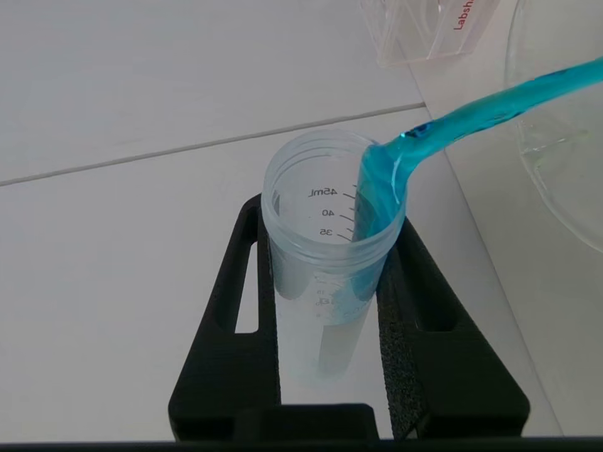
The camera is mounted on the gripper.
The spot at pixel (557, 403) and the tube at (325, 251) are 0.334 meters apart.
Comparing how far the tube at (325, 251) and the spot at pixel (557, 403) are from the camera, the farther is the spot at pixel (557, 403).
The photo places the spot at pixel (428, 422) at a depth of 0.066 meters.
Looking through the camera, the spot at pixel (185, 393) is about 0.069 meters away.
